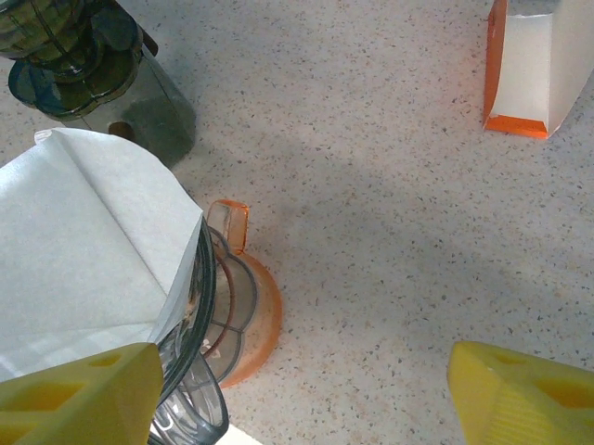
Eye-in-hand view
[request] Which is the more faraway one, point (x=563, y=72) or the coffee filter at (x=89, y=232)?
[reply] point (x=563, y=72)
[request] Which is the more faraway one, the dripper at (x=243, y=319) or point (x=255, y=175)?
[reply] point (x=255, y=175)
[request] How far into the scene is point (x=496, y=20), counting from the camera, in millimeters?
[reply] 299
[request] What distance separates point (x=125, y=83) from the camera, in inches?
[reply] 9.6
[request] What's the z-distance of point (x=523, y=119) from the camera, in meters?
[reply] 0.305
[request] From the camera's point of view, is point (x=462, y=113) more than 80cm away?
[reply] No.
